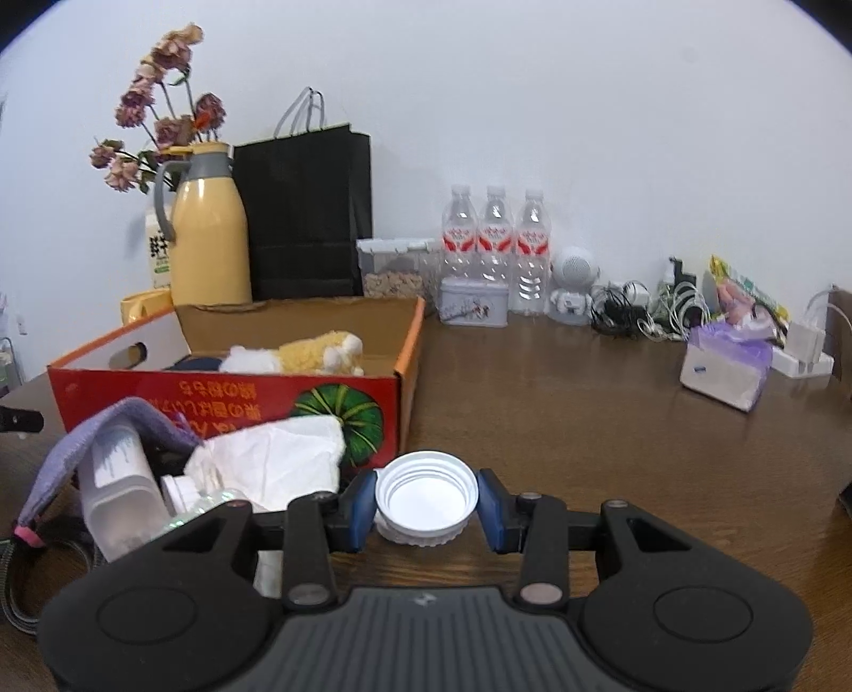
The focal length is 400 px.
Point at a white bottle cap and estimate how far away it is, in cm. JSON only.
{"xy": [427, 493], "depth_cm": 12.7}
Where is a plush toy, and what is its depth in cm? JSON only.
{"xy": [335, 352], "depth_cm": 30.5}
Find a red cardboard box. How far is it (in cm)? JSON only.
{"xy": [143, 356], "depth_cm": 36.8}
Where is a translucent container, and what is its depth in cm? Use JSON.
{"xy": [125, 510], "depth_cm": 12.8}
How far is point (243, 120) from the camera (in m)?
0.628
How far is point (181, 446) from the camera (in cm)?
22.0
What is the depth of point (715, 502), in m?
0.210
